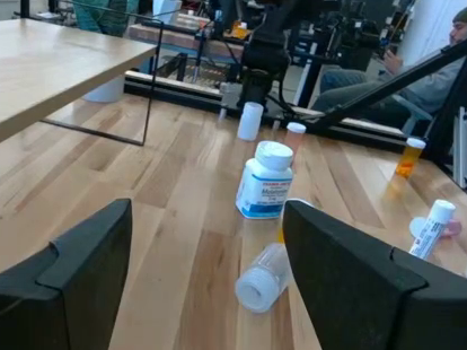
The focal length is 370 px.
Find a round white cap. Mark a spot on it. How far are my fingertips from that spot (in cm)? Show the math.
Where the fingertips would meet: pixel (215, 218), depth: about 11.0 cm
Round white cap: pixel (255, 286), depth: about 29.0 cm
Forward = object depth - fingertip depth = 29.0 - 11.0 = 18.0 cm
Right of the fingertips: about 4.9 cm
Down from the fingertips: about 8.6 cm
Distance = sqrt(forward^2 + right^2 + down^2) = sqrt(18.0^2 + 4.9^2 + 8.6^2) = 20.5 cm
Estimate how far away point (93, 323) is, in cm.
7.1
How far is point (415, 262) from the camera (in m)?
0.07
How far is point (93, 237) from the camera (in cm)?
7.8
